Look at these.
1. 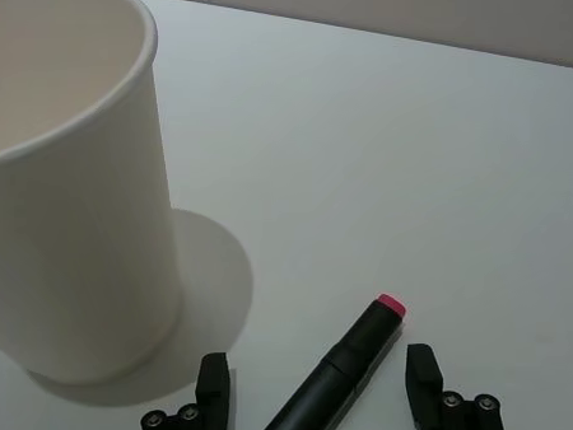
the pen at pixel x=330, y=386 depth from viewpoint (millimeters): 194
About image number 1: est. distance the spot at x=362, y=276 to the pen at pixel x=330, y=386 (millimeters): 61
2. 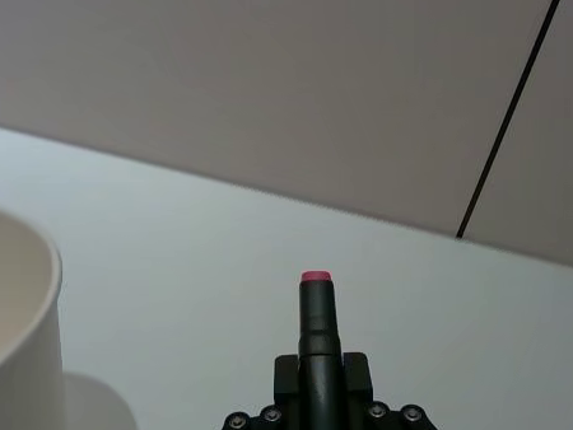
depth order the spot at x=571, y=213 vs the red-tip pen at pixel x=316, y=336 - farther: spot at x=571, y=213
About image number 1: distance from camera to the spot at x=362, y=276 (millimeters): 238
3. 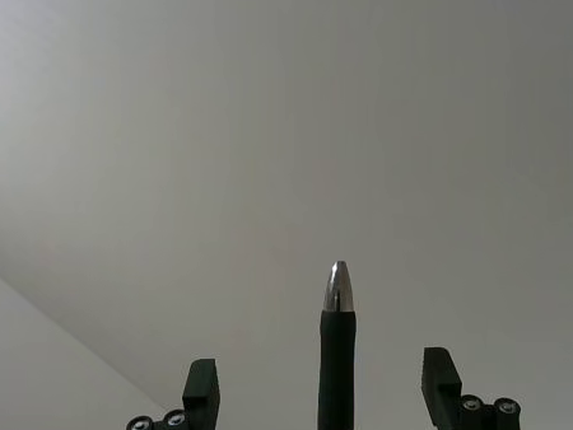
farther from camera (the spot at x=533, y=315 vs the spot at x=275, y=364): spot at x=275, y=364
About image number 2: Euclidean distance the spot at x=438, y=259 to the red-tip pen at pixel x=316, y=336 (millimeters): 232
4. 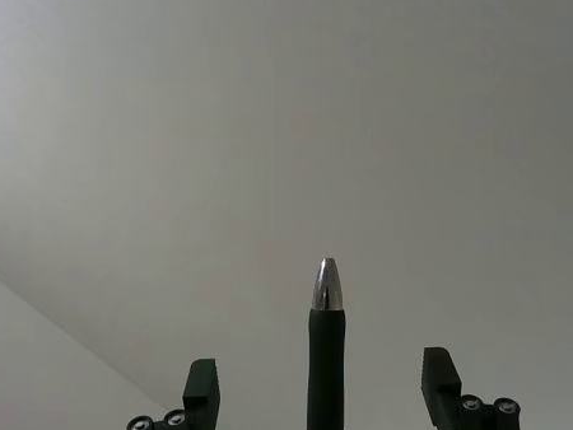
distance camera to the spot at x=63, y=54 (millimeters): 403
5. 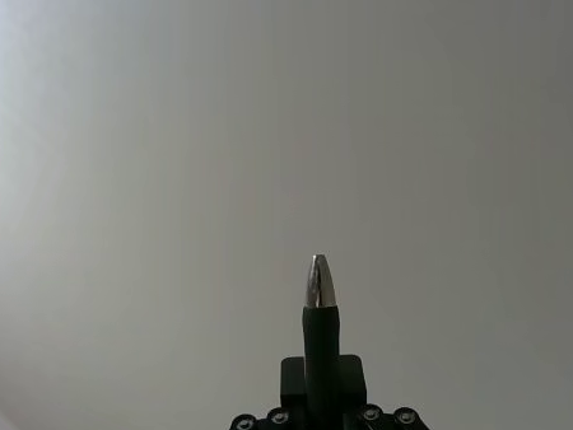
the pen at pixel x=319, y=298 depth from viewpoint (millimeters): 150
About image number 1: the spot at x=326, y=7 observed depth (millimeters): 360
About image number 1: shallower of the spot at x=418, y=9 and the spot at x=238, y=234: spot at x=238, y=234
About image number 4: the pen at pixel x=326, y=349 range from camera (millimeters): 152
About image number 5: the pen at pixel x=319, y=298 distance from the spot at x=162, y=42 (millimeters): 263
